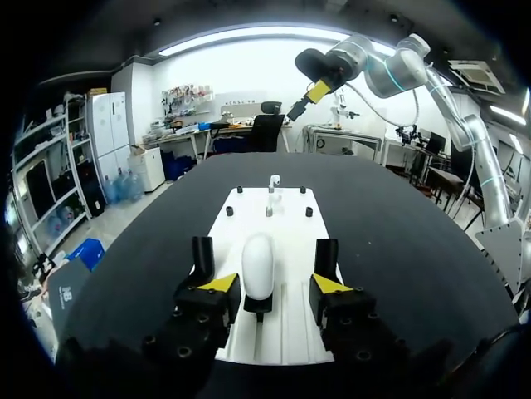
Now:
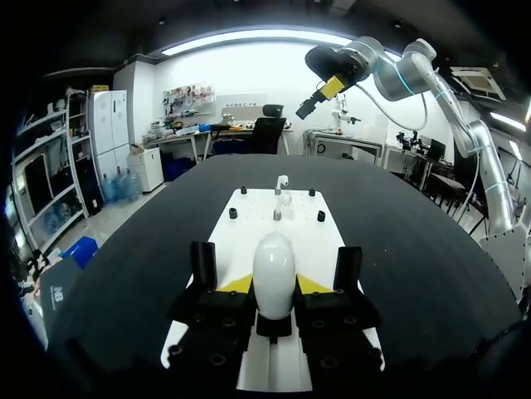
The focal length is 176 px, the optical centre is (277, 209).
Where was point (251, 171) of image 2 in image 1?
[248, 170]
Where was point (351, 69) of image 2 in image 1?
[337, 71]
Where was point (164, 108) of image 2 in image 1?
[163, 108]
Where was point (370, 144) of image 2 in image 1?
[369, 138]
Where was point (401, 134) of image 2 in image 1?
[401, 127]
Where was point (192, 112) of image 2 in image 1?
[191, 111]
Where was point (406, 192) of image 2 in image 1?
[398, 187]
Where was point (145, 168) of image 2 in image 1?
[146, 168]
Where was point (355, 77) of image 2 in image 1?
[343, 78]
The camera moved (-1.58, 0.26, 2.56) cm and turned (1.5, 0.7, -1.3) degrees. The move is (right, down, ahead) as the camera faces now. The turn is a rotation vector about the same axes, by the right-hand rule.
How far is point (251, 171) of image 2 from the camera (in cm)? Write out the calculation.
Match in image 1: (248, 170)
Lens distortion: small
Corrected for the turn = (248, 170) rotated by (-1.5, -0.7, 1.3) degrees = (247, 174)
Shift in x = 247 - 251 = -4 px, too small to triangulate
Depth by eye ≈ 44.8 cm
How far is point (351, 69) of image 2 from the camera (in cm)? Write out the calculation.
Match in image 1: (337, 71)
Lens distortion: too large to triangulate
Depth by eye ≈ 20.9 cm
